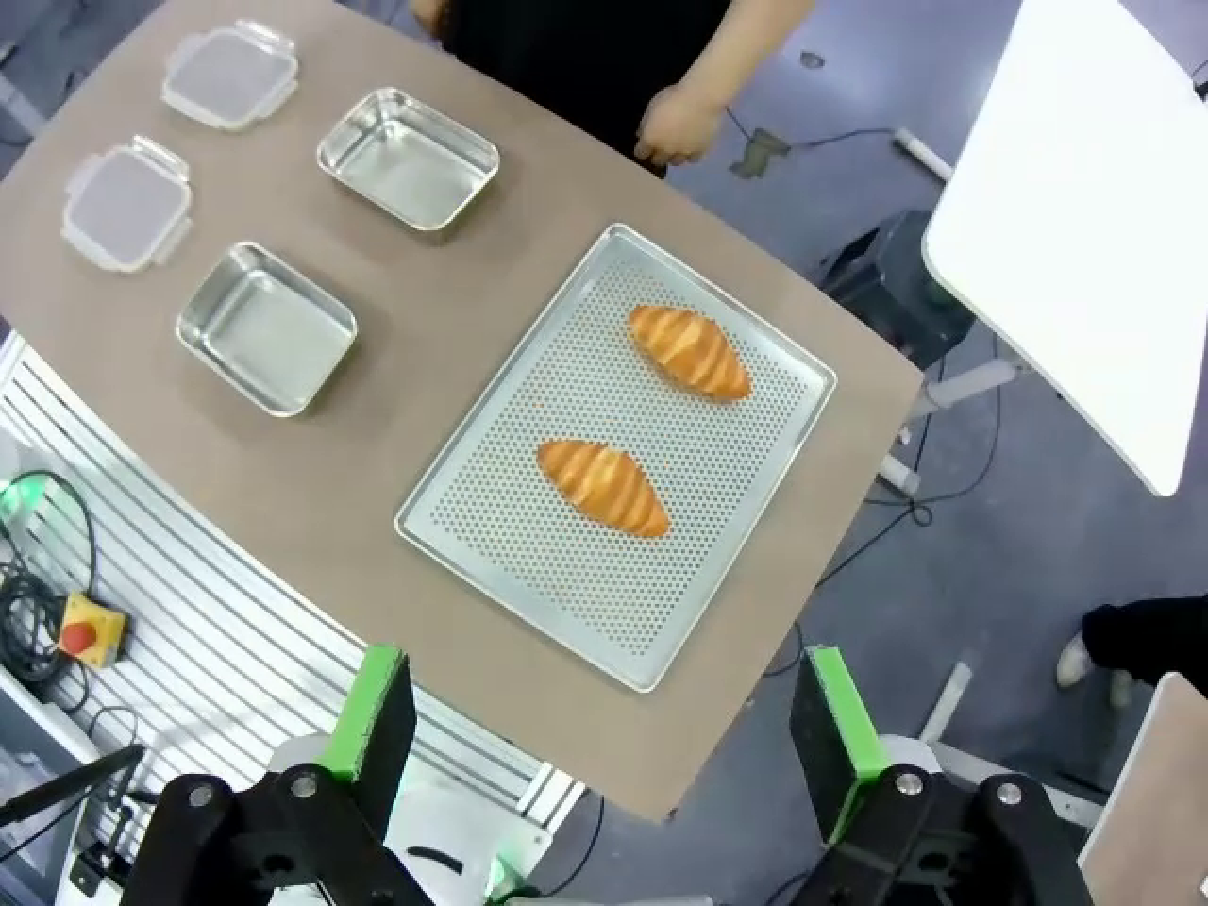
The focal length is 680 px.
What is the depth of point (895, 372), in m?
0.757
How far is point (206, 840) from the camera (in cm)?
7.2
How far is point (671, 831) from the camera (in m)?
1.518
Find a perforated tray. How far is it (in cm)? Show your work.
Pixel: (614, 595)
Edge pixels: (516, 614), (728, 297)
Span in pixels = sqrt((728 - 516)^2 + (614 - 297)^2) = 381 px
Actual span ≈ 40.8 cm
Depth = focal length * actual span / span in pixels = 680 * 40.8 / 381 = 72.8 cm
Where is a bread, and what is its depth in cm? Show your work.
Pixel: (597, 476)
Edge pixels: (560, 440), (654, 535)
Span in pixels = sqrt((654 - 560)^2 + (535 - 440)^2) = 134 px
Actual span ≈ 13.0 cm
Depth = focal length * actual span / span in pixels = 680 * 13.0 / 134 = 66.0 cm
